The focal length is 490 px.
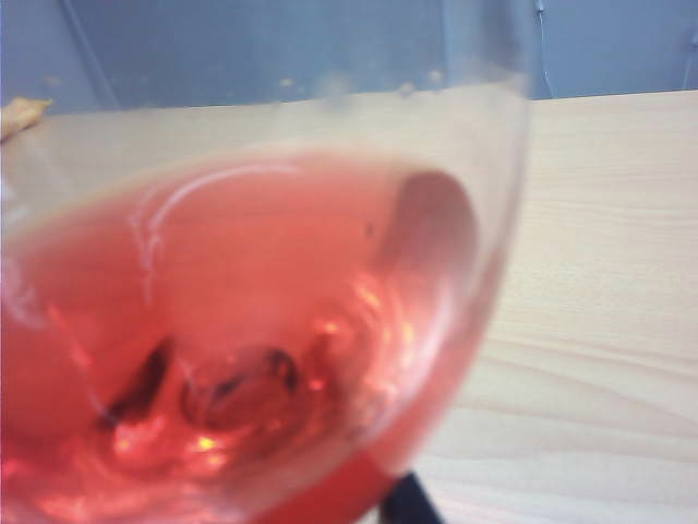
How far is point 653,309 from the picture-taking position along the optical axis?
0.217 meters

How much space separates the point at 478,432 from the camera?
0.182m

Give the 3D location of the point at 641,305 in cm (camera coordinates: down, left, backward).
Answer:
(2.0, -12.7, -22.1)

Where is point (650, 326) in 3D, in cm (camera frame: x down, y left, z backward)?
(2.8, -12.4, -20.9)

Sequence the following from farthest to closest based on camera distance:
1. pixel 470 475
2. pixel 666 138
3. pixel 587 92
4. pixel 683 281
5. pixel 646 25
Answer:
pixel 587 92 > pixel 646 25 > pixel 666 138 > pixel 683 281 > pixel 470 475

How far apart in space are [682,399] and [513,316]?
0.072 m

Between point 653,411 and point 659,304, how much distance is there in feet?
0.203

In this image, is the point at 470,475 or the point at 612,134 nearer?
the point at 470,475

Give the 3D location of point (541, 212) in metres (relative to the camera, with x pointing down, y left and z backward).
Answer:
(-0.029, -0.113, -0.302)

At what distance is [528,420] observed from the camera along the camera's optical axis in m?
0.182

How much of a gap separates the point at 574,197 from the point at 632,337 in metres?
0.127

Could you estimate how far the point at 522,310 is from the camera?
23.2 cm

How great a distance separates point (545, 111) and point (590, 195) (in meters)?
0.166

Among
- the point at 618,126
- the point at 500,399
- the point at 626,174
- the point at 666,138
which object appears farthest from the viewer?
the point at 618,126

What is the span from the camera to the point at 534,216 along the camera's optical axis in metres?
0.299

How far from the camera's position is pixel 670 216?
0.274 meters

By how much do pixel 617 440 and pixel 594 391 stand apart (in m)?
0.022

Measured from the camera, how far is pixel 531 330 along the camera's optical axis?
220 mm

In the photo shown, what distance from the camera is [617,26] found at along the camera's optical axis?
135.6cm

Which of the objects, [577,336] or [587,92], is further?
[587,92]

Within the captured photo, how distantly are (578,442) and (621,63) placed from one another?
1529mm

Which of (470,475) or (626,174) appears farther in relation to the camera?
(626,174)

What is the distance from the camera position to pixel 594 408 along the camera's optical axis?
0.181m
